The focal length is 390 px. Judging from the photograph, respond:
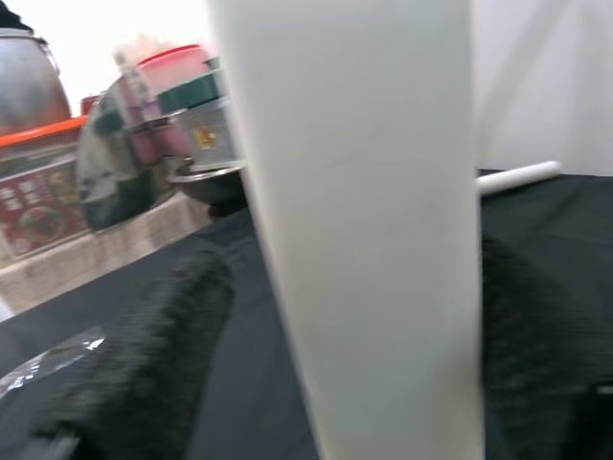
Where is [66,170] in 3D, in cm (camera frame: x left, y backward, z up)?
(55.0, -87.4, 13.4)

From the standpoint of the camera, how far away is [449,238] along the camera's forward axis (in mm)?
69

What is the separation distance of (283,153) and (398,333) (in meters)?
0.040

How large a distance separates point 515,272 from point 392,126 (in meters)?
0.034

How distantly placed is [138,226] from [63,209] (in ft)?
0.533

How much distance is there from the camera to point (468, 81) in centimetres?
6.5

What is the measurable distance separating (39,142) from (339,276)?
1001mm

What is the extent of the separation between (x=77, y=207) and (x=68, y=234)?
6.5 cm

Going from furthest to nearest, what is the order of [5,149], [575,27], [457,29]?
[5,149] > [575,27] > [457,29]

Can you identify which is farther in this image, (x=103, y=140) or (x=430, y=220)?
(x=103, y=140)

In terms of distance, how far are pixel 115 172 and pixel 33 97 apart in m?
0.230

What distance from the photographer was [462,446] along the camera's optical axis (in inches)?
3.40

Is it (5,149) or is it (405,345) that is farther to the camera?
(5,149)

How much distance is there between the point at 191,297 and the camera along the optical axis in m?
0.074

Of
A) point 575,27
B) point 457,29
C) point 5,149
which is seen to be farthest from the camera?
point 5,149

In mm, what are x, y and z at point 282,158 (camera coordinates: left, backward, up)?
(5, -67, 12)

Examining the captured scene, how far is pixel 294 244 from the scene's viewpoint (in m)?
0.073

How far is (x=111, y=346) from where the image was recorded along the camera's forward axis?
0.060m

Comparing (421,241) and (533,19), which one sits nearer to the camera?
(421,241)

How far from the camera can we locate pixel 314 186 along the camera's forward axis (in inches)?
2.66

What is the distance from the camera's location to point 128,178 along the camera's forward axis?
956mm

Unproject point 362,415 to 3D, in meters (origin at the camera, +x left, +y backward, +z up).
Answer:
(-0.011, -0.083, -0.040)

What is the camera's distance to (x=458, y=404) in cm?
8.0
